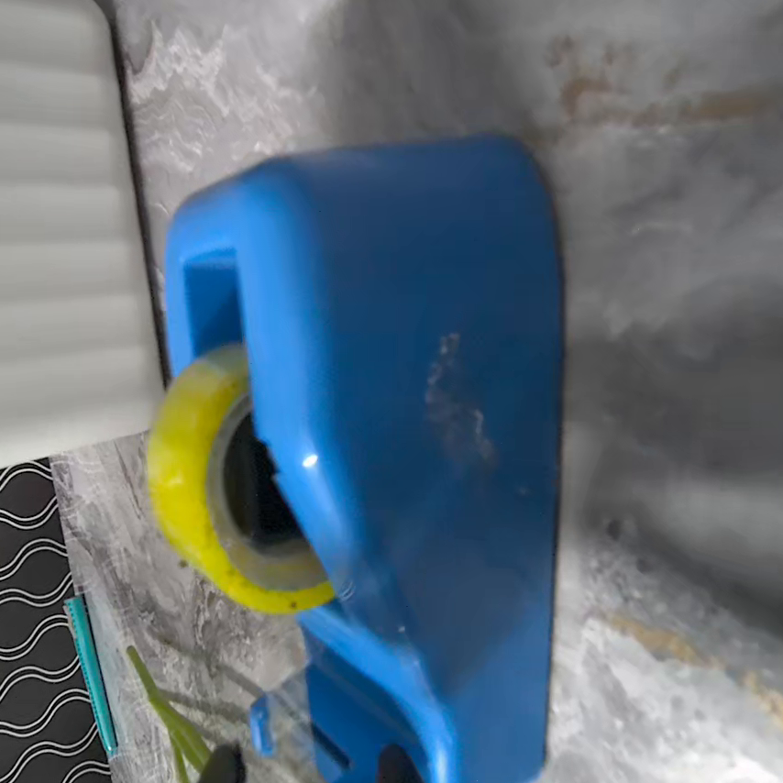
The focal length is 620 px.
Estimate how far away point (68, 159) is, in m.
0.234
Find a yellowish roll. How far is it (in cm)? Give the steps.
Location: (268, 574)
Opposite edges: (178, 374), (266, 612)
Apparent size = √((266 − 178)² + (612 − 374)²) = 254 px
Actual size ≈ 3.9 cm
Depth = focal length × actual size / apparent size = 620 × 3.9 / 254 = 9.5 cm
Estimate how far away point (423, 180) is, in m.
0.090
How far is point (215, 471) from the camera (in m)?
0.094
